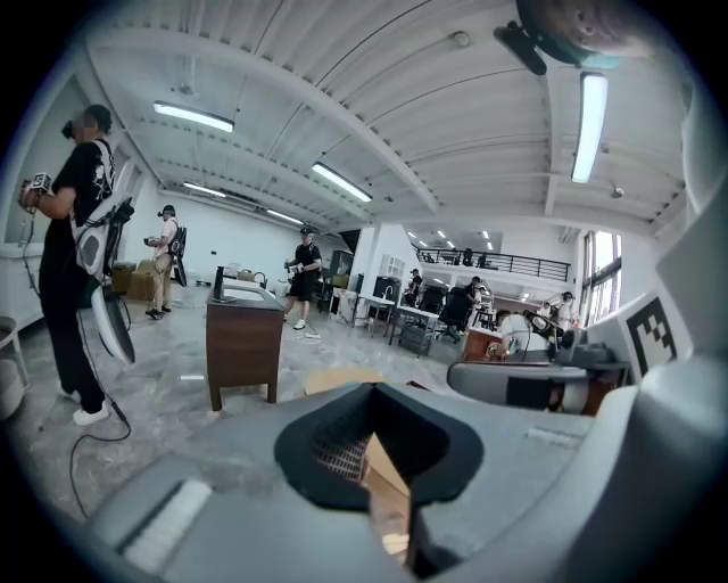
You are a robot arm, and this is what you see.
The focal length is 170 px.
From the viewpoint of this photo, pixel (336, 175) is 2201 millimeters away.
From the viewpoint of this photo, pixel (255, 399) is 1034 millimeters away.
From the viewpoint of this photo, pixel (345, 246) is 5621 millimeters away.
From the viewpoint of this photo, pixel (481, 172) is 1745 millimeters away.
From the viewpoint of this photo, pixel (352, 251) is 5303 millimeters away.
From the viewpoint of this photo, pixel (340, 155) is 2115 millimeters away.
